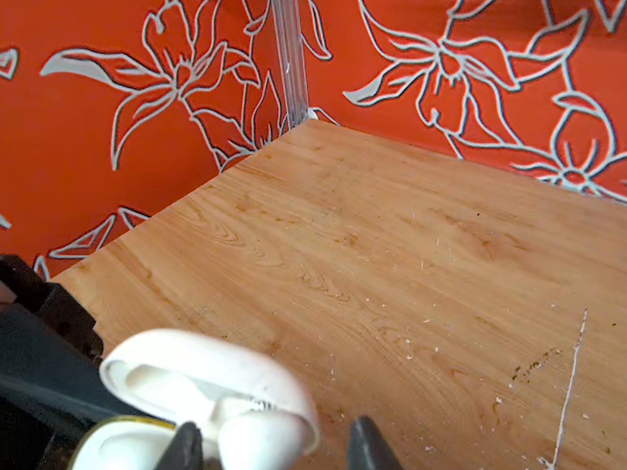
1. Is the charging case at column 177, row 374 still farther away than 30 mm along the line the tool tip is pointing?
nope
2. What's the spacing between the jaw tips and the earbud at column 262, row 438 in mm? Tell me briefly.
About 7 mm from the earbud at column 262, row 438.
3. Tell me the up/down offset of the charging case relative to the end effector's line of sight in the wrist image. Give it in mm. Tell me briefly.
Offset is 7 mm up.
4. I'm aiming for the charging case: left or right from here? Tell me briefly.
Left, I think.
